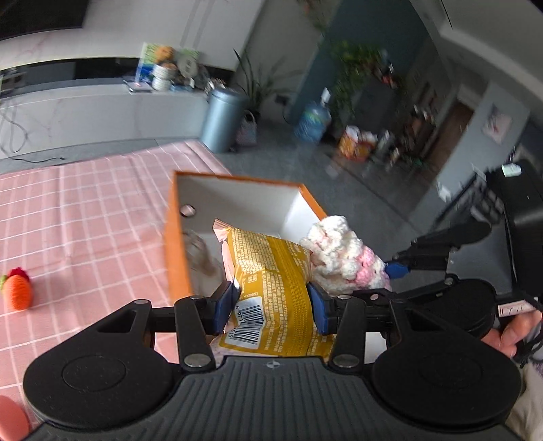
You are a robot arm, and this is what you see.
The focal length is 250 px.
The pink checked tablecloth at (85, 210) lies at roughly 33.2 cm from the camera.
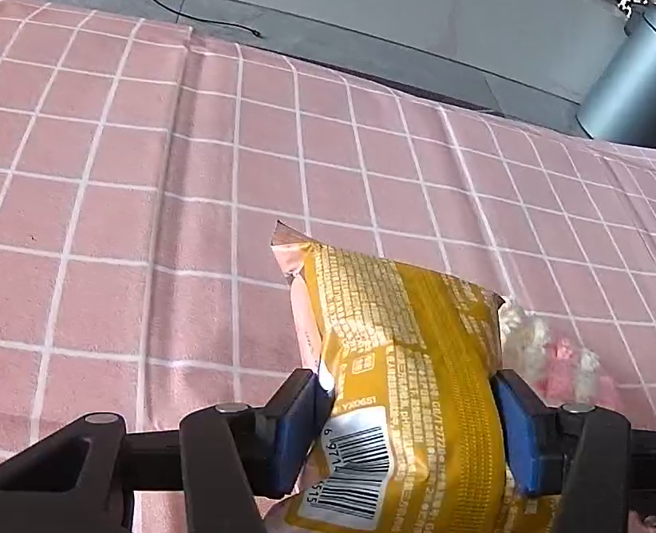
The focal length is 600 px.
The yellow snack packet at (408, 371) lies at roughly 13.1 cm from the camera.
